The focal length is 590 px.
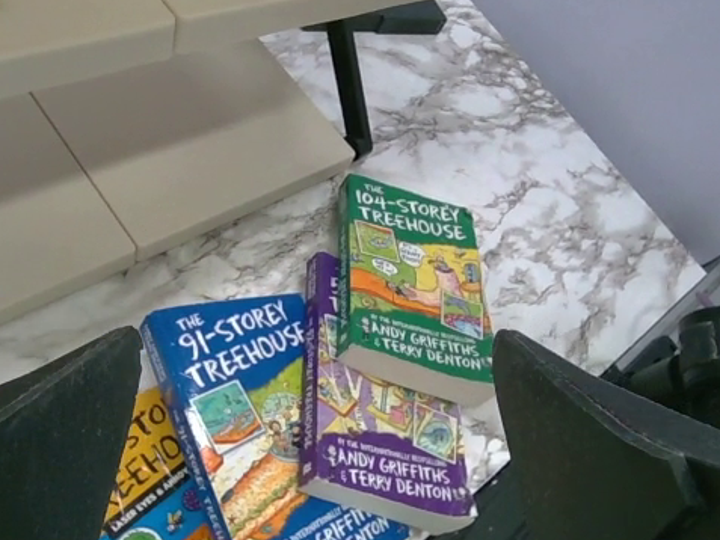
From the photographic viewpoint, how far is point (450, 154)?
26.19 inches

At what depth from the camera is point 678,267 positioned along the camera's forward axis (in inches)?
28.90

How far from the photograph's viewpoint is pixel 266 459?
14.54 inches

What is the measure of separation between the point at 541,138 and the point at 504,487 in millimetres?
449

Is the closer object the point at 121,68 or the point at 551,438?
the point at 551,438

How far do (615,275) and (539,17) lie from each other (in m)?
0.39

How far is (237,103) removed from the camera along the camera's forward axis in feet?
1.77

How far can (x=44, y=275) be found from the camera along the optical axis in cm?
39.4

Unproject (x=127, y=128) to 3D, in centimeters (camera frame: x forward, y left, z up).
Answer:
(48.0, 19.2, 11.6)

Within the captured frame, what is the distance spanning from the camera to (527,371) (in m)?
0.12

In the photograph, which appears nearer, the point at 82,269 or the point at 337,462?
the point at 337,462

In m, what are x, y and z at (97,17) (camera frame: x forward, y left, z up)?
(0.251, 0.114, 0.110)

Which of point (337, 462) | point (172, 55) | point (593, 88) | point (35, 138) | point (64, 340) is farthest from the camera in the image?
point (593, 88)

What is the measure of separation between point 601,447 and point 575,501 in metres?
0.01

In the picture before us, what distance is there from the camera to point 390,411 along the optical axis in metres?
0.43

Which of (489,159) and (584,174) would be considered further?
(584,174)

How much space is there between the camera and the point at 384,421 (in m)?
0.42

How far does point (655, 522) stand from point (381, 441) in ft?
1.13

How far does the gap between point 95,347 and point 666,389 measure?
528 mm

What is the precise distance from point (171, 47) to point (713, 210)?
2.384 feet

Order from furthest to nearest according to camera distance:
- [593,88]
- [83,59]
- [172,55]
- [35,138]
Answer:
1. [593,88]
2. [35,138]
3. [172,55]
4. [83,59]

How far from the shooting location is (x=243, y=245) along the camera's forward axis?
19.70 inches

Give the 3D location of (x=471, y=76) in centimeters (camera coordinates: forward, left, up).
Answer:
(75.9, -14.3, 24.8)
